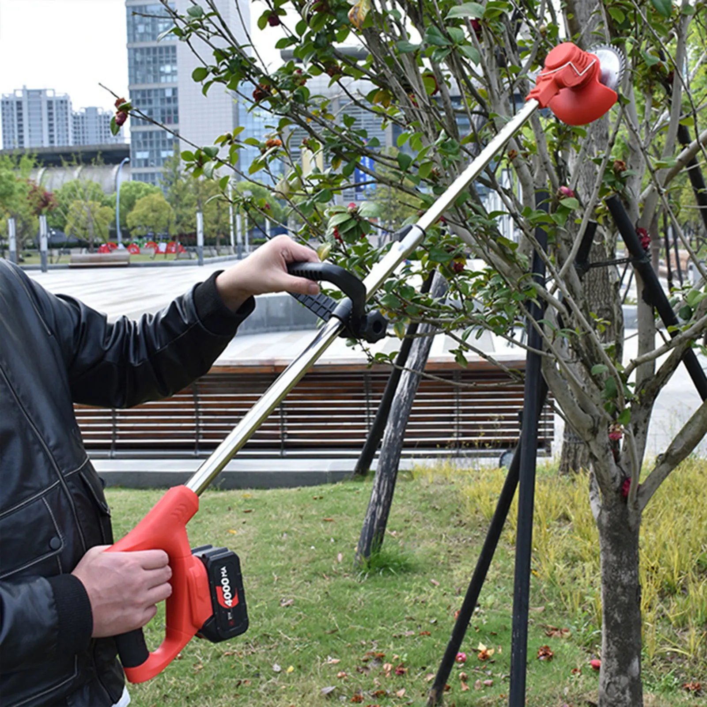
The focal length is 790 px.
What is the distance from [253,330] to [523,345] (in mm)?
15545

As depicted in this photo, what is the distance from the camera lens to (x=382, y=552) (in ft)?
15.5

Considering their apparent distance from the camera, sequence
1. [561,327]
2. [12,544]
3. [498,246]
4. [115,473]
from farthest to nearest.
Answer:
[115,473]
[561,327]
[498,246]
[12,544]

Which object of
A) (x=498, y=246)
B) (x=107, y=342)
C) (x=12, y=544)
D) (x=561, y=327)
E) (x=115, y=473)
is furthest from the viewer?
(x=115, y=473)

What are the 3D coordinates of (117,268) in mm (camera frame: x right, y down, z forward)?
(-13801, -4988, 46375)

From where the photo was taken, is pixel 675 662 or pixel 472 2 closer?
pixel 472 2

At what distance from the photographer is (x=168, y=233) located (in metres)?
62.1

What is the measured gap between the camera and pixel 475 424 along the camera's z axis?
7.26m

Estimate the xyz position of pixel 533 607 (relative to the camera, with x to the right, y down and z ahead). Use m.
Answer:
(0.93, 1.32, 4.12)

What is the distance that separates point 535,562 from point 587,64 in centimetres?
336

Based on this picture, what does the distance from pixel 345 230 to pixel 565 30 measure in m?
1.45

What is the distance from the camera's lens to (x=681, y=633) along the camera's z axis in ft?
12.1

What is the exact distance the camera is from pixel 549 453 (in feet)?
23.2

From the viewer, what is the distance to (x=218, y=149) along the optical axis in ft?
9.29

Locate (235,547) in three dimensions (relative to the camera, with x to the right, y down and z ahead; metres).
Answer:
(-0.77, 1.26, 5.13)

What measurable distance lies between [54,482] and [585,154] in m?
1.87

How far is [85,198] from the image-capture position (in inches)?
2421

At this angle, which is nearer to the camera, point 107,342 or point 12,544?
point 12,544

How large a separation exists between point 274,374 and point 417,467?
1.66 m

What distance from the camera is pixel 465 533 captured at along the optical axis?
526cm

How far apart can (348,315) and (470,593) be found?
6.47 feet

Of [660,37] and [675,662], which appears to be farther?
[675,662]

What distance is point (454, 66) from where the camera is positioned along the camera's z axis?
2504 mm
